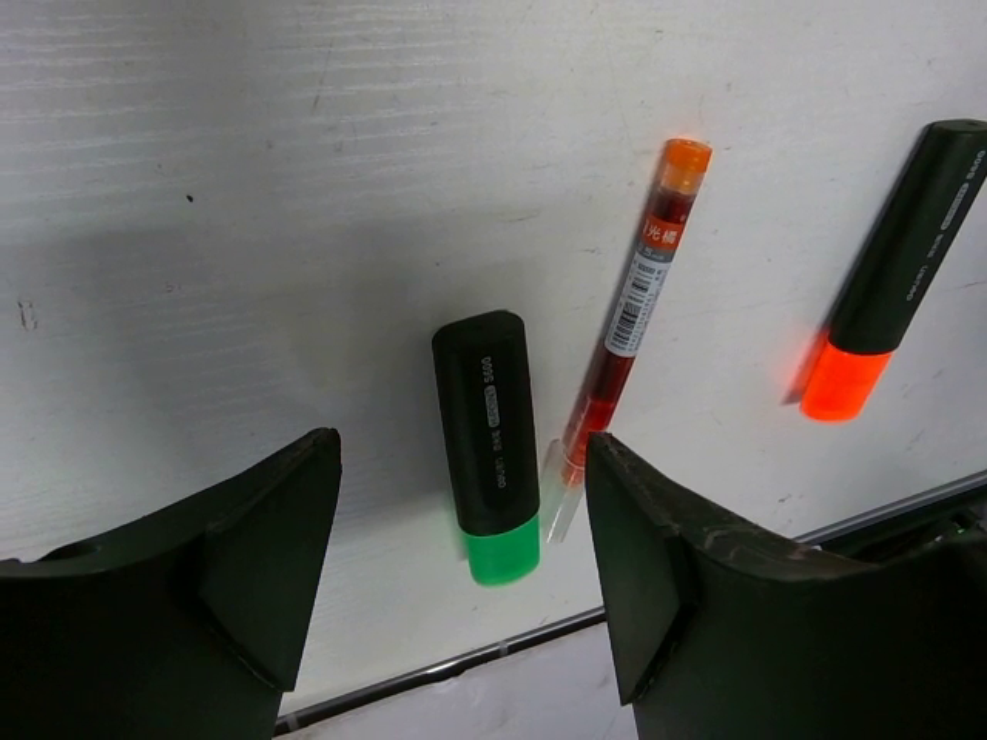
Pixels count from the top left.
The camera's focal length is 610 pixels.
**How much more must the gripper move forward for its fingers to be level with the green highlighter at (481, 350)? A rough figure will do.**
2cm.

